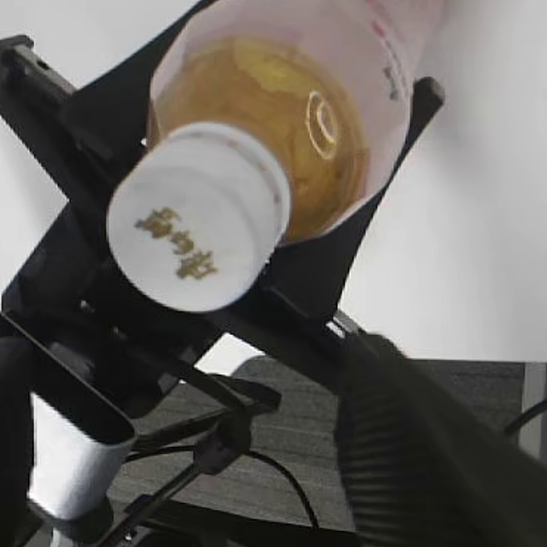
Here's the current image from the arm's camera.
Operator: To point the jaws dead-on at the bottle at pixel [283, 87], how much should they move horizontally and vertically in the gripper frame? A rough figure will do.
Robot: 2 centimetres to the right; 4 centimetres up
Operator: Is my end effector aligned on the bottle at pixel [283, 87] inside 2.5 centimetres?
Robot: nope
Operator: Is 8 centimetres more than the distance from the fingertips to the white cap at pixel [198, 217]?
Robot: yep
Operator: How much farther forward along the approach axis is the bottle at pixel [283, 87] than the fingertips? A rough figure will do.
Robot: around 7 centimetres
